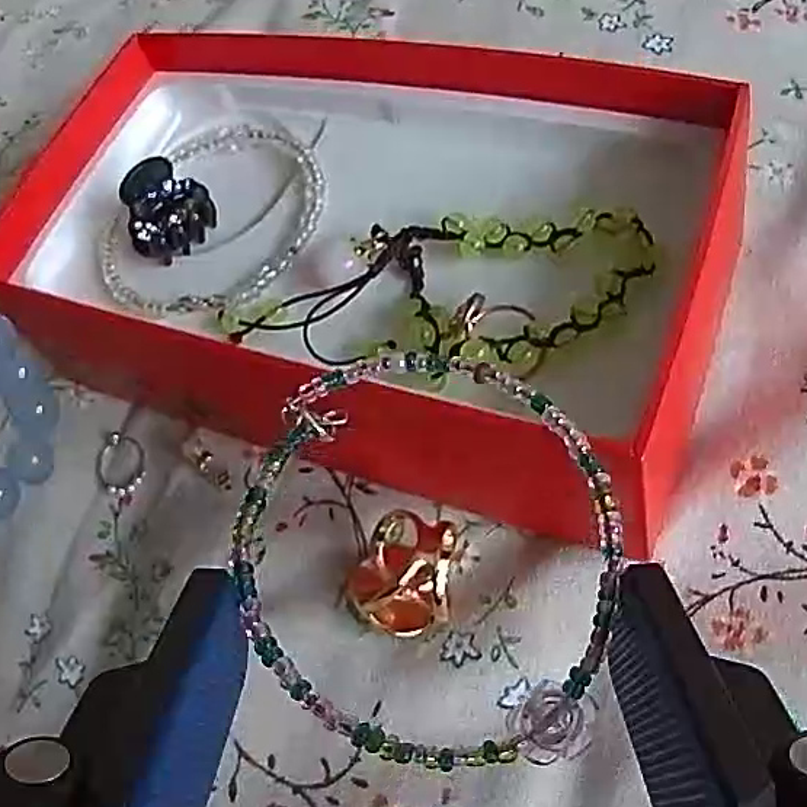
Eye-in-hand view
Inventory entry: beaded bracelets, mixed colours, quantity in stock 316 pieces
The thing at pixel 406,575: how wide (inches)? Digits only.
0.8
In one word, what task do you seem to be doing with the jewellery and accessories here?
Sorting
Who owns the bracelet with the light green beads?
Can't tell from the photo.
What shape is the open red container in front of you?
It is rectangular.
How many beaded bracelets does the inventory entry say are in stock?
316 pieces
